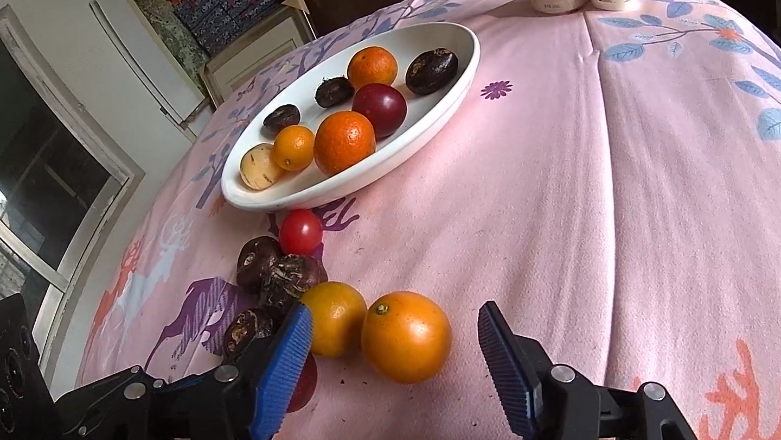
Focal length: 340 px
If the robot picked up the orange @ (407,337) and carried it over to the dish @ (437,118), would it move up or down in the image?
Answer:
up
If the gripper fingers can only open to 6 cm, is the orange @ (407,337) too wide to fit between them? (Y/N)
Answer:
N
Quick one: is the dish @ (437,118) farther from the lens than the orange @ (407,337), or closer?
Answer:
farther
